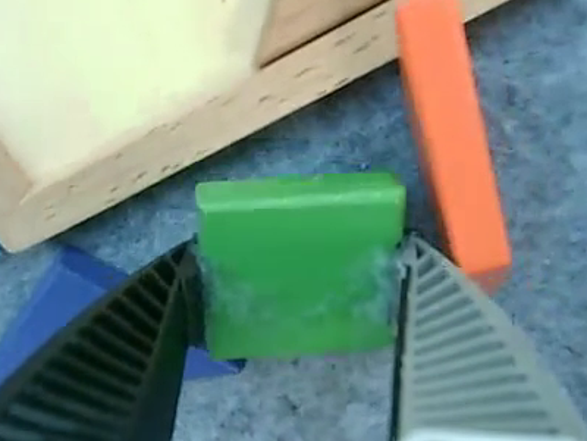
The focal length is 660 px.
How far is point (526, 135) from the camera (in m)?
0.124
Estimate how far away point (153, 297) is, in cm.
10.9
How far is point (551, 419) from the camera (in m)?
0.080
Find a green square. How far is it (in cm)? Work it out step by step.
Pixel: (294, 249)
Edges: (204, 271), (393, 261)
Apparent size = sqrt((393 - 204)**2 + (271 - 261)**2) = 189 px
Real size ~ 3.4 cm
Distance = focal length * real size / apparent size = 660 * 3.4 / 189 = 11.9 cm
